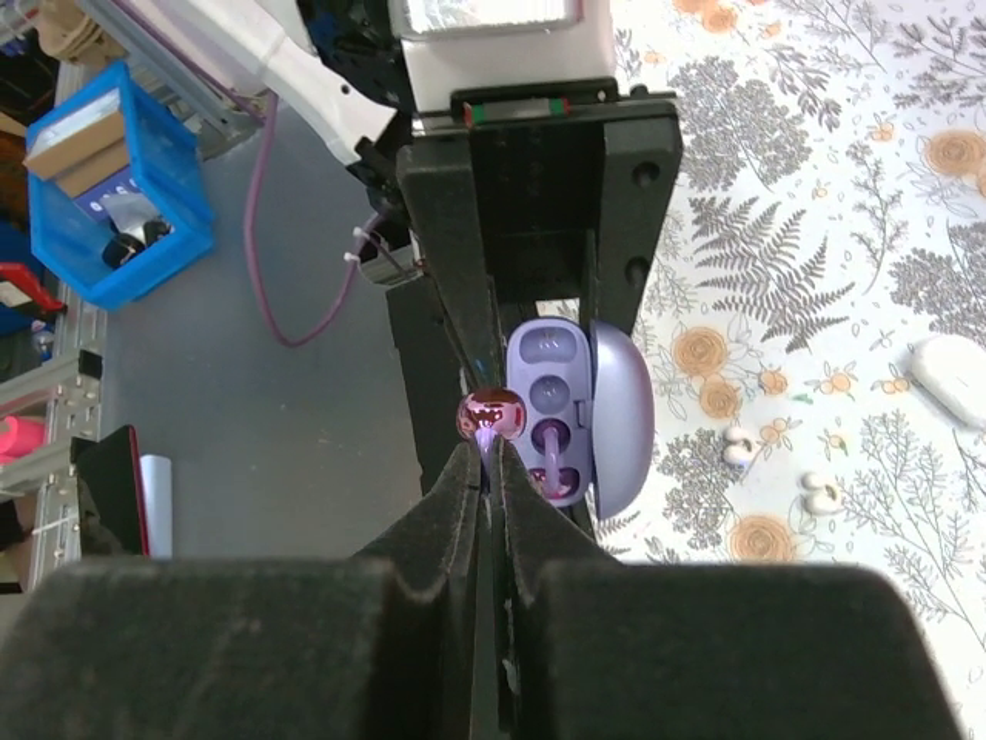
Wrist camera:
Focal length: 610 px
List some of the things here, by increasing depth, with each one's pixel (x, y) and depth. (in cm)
white earbud: [823, 495], 39.7 cm
white earbud: [740, 449], 42.1 cm
white paper roll: [156, 470], 60.2 cm
blue plastic bin: [165, 165], 67.6 cm
cardboard box: [82, 150], 67.7 cm
pink cup: [19, 437], 70.1 cm

